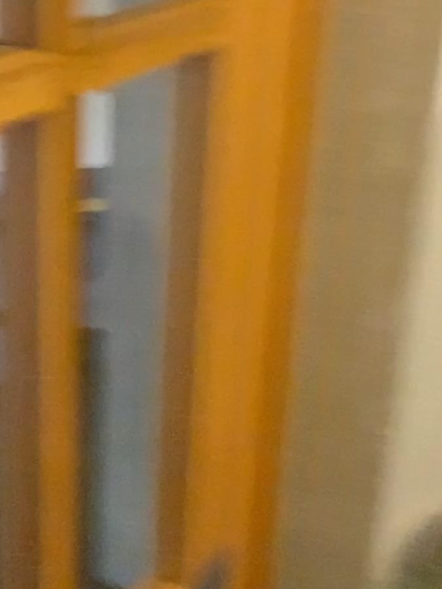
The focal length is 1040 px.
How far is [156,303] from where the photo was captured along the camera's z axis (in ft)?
5.71

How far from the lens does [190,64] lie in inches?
50.1

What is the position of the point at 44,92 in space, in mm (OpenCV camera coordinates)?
(-167, -190, 961)

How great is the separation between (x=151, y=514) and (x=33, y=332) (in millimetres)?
915

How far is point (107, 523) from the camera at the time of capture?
2.08 meters

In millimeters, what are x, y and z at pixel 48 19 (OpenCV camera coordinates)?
(-163, -261, 960)

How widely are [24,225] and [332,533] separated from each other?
107 cm

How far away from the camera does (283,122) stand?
1570mm

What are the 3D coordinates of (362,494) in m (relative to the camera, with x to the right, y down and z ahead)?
(0.24, 0.34, 1.85)

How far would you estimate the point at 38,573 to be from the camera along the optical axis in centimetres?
123

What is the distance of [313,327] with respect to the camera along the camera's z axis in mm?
1723

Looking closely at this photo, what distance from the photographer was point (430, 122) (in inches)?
70.4

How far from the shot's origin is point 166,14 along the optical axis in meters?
1.18

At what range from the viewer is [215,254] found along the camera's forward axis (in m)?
1.45
